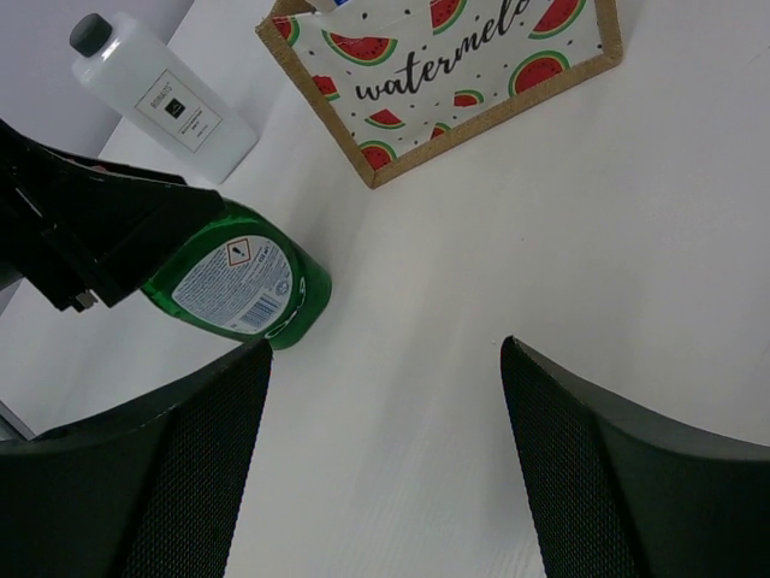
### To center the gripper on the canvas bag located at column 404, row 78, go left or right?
It's right for the canvas bag located at column 404, row 78.

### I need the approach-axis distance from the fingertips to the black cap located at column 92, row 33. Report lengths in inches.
12.9 inches ahead.

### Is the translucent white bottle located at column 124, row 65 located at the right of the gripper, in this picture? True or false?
False

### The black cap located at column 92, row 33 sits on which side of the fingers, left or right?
Left!

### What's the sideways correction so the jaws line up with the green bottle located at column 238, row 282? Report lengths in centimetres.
10.0 centimetres to the left to line up with the green bottle located at column 238, row 282.

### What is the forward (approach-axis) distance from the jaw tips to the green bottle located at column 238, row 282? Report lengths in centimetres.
Roughly 12.1 centimetres.

